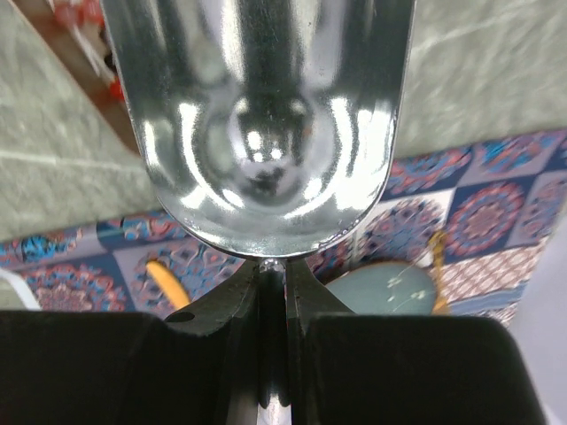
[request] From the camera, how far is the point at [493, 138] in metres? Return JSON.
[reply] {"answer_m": 0.356}
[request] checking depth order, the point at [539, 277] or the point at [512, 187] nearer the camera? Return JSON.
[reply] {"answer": "point at [512, 187]"}
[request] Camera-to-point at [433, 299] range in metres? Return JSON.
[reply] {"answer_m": 0.448}
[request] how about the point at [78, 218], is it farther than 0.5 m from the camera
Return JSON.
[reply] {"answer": false}
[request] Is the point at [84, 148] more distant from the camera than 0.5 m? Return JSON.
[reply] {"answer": false}
